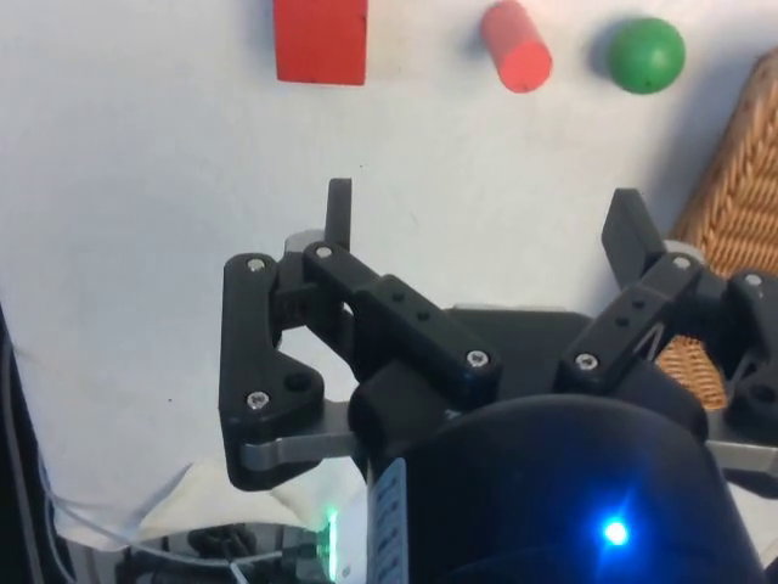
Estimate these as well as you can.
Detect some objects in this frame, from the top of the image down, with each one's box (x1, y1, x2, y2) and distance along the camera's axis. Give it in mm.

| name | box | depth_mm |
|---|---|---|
| red cylinder | [481, 0, 552, 92] | 393 |
| red cube | [274, 0, 367, 85] | 392 |
| green ball | [608, 18, 686, 94] | 417 |
| brown wicker basket | [659, 50, 778, 409] | 525 |

